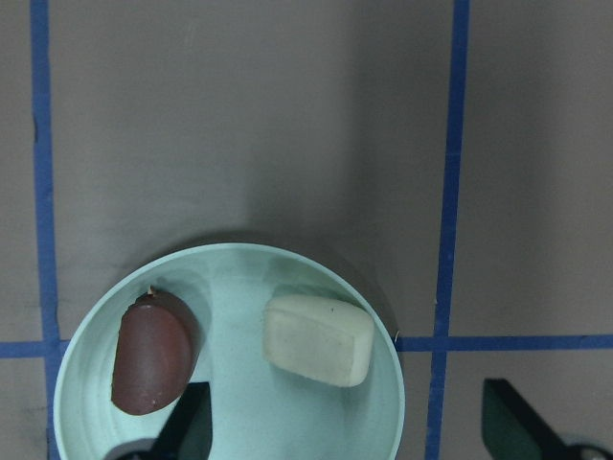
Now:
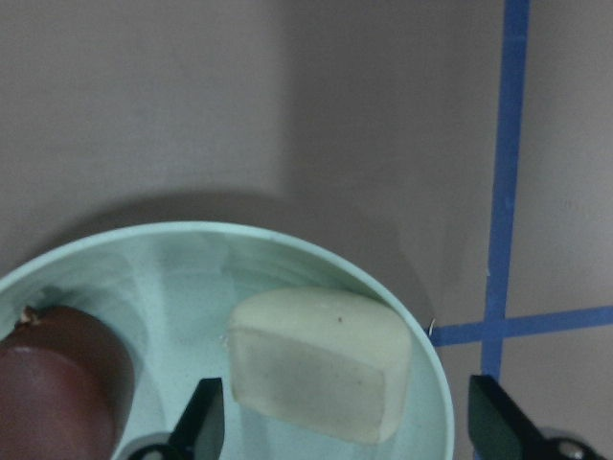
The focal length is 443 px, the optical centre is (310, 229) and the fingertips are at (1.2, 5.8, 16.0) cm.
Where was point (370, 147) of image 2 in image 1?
[360, 212]
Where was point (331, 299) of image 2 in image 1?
[329, 301]
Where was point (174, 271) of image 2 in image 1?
[234, 278]
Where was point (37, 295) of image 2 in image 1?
[153, 282]
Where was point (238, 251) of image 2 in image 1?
[274, 267]
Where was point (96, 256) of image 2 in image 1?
[191, 261]
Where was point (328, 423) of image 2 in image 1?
[320, 371]
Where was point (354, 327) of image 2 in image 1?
[340, 314]
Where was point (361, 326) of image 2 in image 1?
[344, 313]
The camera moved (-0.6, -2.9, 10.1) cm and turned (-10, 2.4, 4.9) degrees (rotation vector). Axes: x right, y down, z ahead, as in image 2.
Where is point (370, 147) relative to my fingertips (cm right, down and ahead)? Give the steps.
Same point in image 1: (360, 212)
Lens distortion: small
With the camera's turn undone = (360, 212) rotated by (10, -2.4, -4.9) degrees = (337, 130)
Parallax in x = 337 - 370 = -33 px
Pixels from centre = 337 - 310 = 27 px
Depth = (focal length · move right - pixels from centre · move ahead) / parallax = (443 · (-0.6) - 27 · 10.1) / (-33) = (-265.8 - 272.7) / (-33) = -538.5 / (-33) = 16.3 cm
Right of the camera = (x - centre x) · depth / focal length = (370 - 310) · 16.3 / 443 = 2.2 cm
Down from the camera = (y - centre y) · depth / focal length = (147 - 229) · 16.3 / 443 = -3.0 cm
Offset = (right, down, depth) - fingertips = (2.2, -3.0, 16.3) - (1.2, 5.8, 16.0) = (1.0, -8.8, 0.3) cm
Is that point where the fingertips would close? no
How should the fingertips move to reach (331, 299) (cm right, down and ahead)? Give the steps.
Same point in image 1: (329, 301)
Lens distortion: small
With the camera's turn undone = (329, 301) rotated by (10, -2.4, -4.9) degrees = (313, 222)
Parallax in y = 222 - 299 = -77 px
Pixels from centre = 222 - 229 = -7 px
Depth = (focal length · move down - pixels from centre · move ahead) / parallax = (443 · (-2.9) - (-7) · 10.1) / (-77) = (-1284.7 - (-70.7)) / (-77) = -1214 / (-77) = 15.8 cm
Right of the camera = (x - centre x) · depth / focal length = (331 - 310) · 15.8 / 443 = 0.7 cm
Down from the camera = (y - centre y) · depth / focal length = (299 - 229) · 15.8 / 443 = 2.5 cm
Offset = (right, down, depth) - fingertips = (0.7, 2.5, 15.8) - (1.2, 5.8, 16.0) = (-0.5, -3.3, -0.2) cm
Is that point where the fingertips would close? no
